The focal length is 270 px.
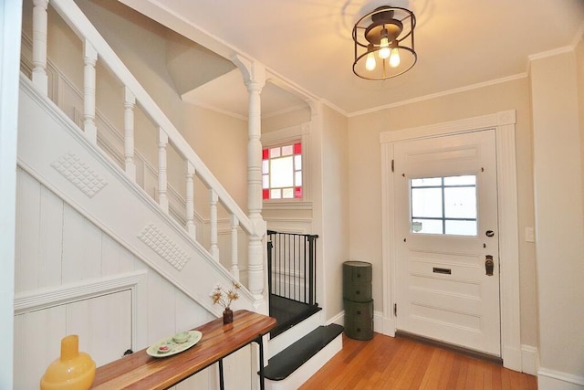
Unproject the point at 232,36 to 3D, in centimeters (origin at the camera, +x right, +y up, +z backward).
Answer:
(-42, 112, -191)

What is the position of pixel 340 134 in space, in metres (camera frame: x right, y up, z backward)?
(0.60, 0.75, -3.33)

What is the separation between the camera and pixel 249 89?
2211 millimetres

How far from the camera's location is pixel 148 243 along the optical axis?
1513 millimetres

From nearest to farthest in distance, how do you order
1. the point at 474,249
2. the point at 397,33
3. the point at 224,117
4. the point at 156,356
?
the point at 156,356
the point at 397,33
the point at 474,249
the point at 224,117

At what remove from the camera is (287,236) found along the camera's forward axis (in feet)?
11.1

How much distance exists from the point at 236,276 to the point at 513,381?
2.49 metres

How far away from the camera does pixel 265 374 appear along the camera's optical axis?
6.93 ft

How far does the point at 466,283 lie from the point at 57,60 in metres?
4.05

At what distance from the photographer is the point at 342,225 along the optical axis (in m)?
3.29

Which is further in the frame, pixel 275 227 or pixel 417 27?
pixel 275 227

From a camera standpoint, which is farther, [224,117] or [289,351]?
[224,117]

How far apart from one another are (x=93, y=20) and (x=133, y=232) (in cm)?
203

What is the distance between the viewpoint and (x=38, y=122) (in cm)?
117

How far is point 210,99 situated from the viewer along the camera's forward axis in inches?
120

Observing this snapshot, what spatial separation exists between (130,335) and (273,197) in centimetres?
233

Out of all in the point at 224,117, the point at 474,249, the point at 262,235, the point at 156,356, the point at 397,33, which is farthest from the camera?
the point at 224,117

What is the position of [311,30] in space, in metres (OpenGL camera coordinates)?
(0.13, 1.12, -1.83)

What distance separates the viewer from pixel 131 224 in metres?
1.45

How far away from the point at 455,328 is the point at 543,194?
5.04 ft

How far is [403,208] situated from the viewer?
10.0 ft

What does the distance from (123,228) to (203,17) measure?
1374mm

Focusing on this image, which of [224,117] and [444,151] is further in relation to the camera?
[224,117]
